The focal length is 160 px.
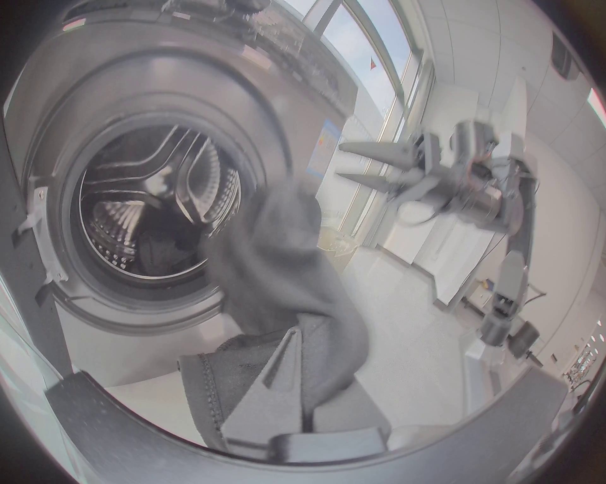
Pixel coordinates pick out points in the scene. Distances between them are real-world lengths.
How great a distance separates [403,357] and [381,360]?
17.5 cm

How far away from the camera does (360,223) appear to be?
201.4 centimetres

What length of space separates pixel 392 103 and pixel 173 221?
7.927 feet

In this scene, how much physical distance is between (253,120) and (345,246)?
0.879 meters

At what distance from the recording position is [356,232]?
2.070m

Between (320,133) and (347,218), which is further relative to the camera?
(347,218)

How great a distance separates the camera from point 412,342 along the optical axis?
80.7 cm

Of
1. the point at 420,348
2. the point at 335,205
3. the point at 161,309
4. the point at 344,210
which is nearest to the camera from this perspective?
the point at 161,309

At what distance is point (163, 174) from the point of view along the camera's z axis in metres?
0.333

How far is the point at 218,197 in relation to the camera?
1.697ft

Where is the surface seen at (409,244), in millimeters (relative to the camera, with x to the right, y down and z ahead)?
(1533, 35, 2104)

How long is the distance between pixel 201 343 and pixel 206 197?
0.441 metres

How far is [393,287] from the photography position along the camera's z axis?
143.6 centimetres

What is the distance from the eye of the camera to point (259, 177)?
259 millimetres

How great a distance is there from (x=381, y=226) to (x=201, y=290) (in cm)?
228.9

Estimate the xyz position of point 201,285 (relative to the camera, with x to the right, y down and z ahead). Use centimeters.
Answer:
(-20.8, 9.1, 29.9)

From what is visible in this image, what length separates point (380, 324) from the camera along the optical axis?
88.6 cm

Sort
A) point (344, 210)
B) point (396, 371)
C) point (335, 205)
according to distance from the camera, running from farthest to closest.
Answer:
point (344, 210) > point (335, 205) > point (396, 371)

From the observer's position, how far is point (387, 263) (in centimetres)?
202.7

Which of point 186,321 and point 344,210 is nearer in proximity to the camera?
point 186,321

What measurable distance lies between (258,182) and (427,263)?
286.8 centimetres

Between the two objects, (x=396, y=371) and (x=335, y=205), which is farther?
(x=335, y=205)

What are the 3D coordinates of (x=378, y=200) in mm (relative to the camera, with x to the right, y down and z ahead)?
(947, -514, 1905)
